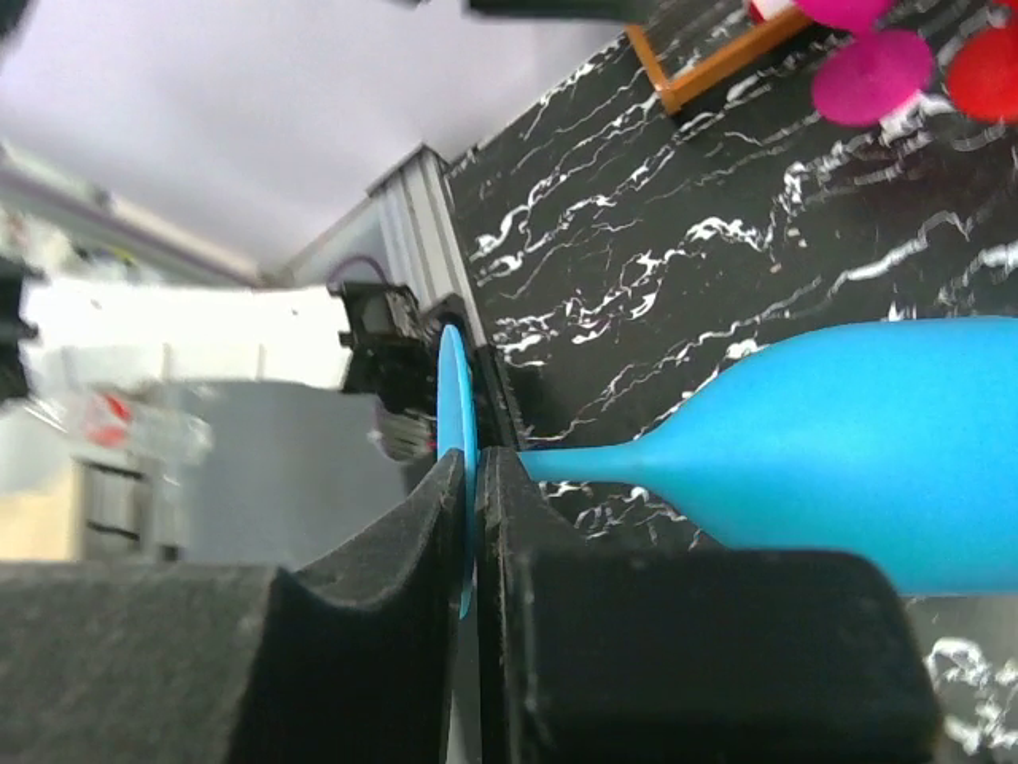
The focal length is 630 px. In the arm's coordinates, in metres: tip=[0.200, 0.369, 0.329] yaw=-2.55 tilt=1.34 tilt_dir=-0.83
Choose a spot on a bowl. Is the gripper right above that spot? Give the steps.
Bowl: pixel (859, 444)
Going straight down, the gripper lands at: (756, 582)
Gap right in the picture ≈ 0.078 m
Gap up in the picture ≈ 0.002 m
Picture right, in the arm's axes = (cos(yaw), sin(yaw)) = (cos(-2.55), sin(-2.55)) = (-0.830, -0.558)
Picture up, in the arm's axes = (-sin(yaw), cos(yaw)) = (0.558, -0.830)
Move = gap right × picture right + gap up × picture up = 0.078 × (-0.830, -0.558) + 0.002 × (0.558, -0.830) = (-0.064, -0.045) m
New position = tip + move = (0.200, 0.369) + (-0.064, -0.045) = (0.136, 0.324) m
Length of the move = √((-0.064)² + (-0.045)²) = 0.078 m
Lined up (within 0.02 m)? 0.078 ≥ 0.02, so no
